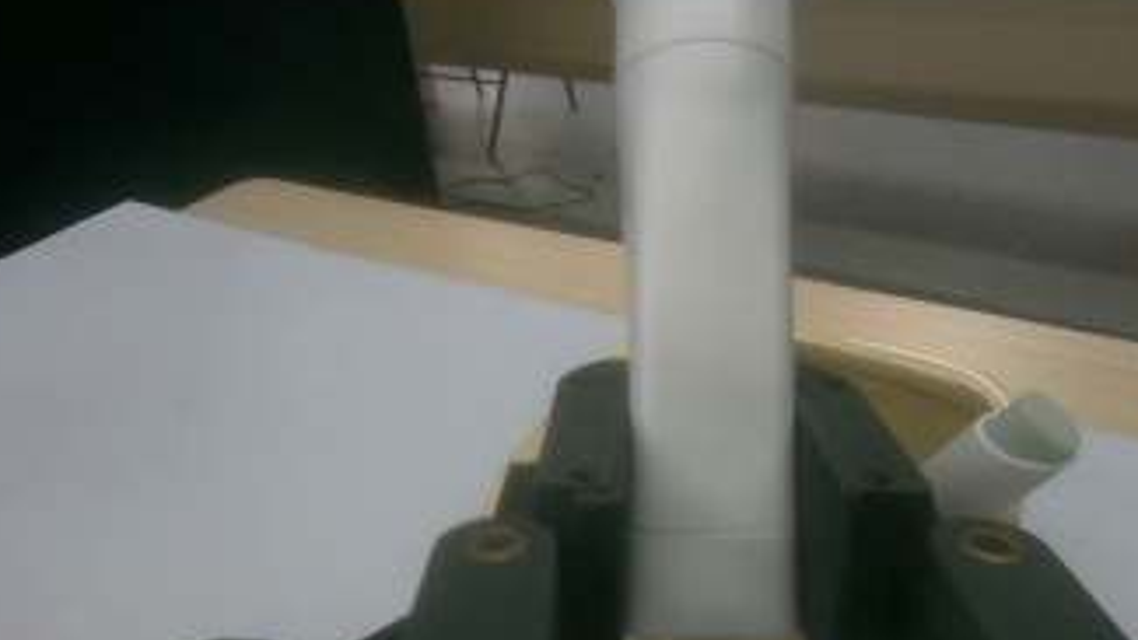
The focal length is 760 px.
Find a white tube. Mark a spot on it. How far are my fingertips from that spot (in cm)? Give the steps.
Where the fingertips would meet: pixel (689, 415), depth ≈ 11.2 cm
White tube: pixel (1013, 449), depth ≈ 10.7 cm
Ahead = object depth − fingertip depth = 10.7 − 11.2 = -0.5 cm
Right of the fingertips ≈ 4.6 cm
Down from the fingertips ≈ 0.5 cm
Straight-line distance = √(ahead² + right² + down²) = √((-0.5)² + 4.6² + 0.5²) = 4.7 cm
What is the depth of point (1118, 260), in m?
1.603
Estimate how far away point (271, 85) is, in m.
1.088
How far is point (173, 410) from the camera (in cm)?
34.6
